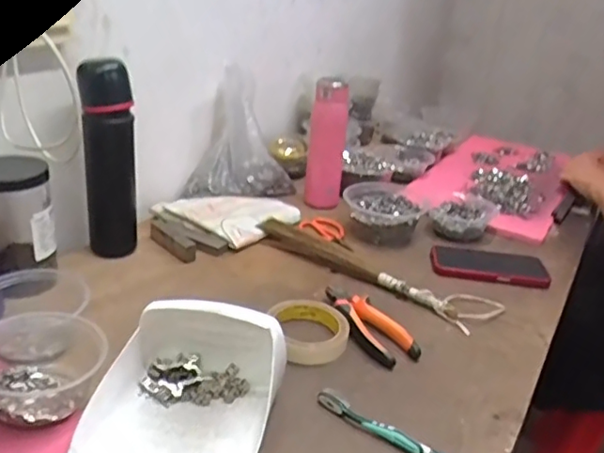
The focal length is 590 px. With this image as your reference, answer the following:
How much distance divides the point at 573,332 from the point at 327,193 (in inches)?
22.95

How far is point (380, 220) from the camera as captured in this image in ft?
3.036

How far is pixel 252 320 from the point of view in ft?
1.801

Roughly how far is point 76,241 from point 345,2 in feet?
2.869

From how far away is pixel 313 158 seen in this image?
3.435 feet

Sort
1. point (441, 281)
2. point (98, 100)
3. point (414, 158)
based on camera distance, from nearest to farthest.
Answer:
1. point (98, 100)
2. point (441, 281)
3. point (414, 158)

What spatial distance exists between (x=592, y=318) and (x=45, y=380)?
993mm

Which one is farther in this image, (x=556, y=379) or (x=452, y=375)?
(x=556, y=379)

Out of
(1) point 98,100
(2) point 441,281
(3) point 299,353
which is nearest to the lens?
(3) point 299,353

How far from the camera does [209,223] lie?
0.881m

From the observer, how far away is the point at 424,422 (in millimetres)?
592

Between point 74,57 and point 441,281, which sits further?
point 441,281

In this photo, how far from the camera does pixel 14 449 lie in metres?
0.488

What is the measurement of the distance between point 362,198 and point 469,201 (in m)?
0.216

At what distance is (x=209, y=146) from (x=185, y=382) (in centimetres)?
54.1

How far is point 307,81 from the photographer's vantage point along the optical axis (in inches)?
51.55

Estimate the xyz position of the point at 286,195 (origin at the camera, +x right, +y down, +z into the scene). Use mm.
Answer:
(-29, -56, 1073)

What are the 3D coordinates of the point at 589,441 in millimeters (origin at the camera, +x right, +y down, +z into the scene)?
(632, 472, 1292)

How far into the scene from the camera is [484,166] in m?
1.296

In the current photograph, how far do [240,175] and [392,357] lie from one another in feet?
1.583

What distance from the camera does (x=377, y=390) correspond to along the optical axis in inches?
24.15

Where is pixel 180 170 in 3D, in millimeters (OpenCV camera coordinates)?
(-204, -94, 990)

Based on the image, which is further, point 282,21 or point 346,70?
point 346,70
